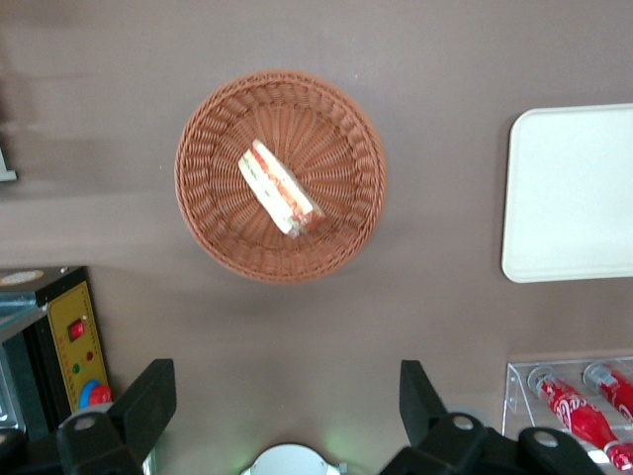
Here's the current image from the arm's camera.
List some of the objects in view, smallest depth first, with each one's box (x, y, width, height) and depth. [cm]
- wrapped sandwich: [238, 140, 86, 98], 48.3 cm
- black and yellow machine: [0, 266, 111, 174], 51.8 cm
- brown wicker basket: [175, 70, 211, 213], 56.7 cm
- red soda bottle: [528, 366, 105, 105], 57.8 cm
- white tray: [502, 104, 131, 178], 59.7 cm
- red soda bottle: [583, 362, 50, 60], 63.1 cm
- clear plastic container: [501, 357, 132, 118], 68.0 cm

